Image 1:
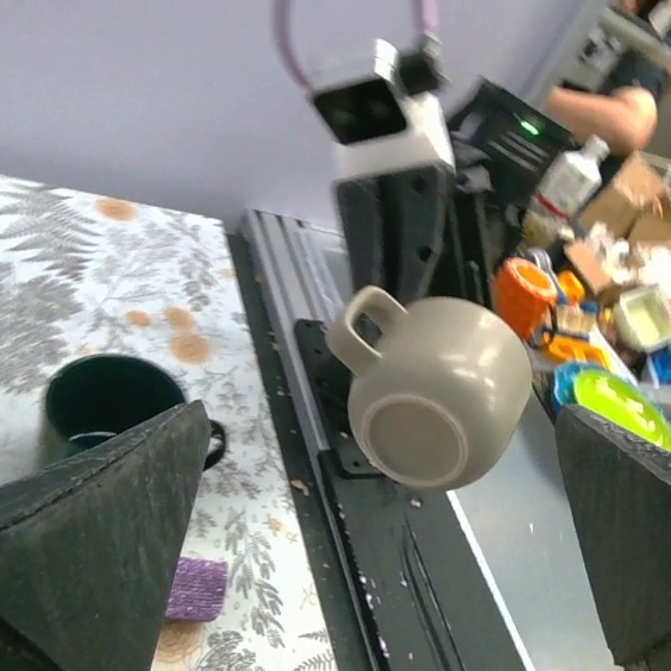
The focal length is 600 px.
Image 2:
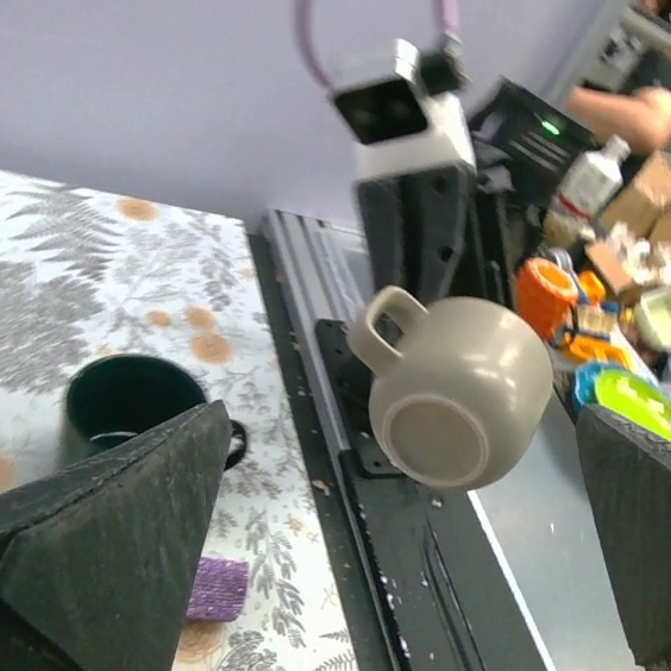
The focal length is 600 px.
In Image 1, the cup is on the right.
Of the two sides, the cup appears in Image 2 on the right.
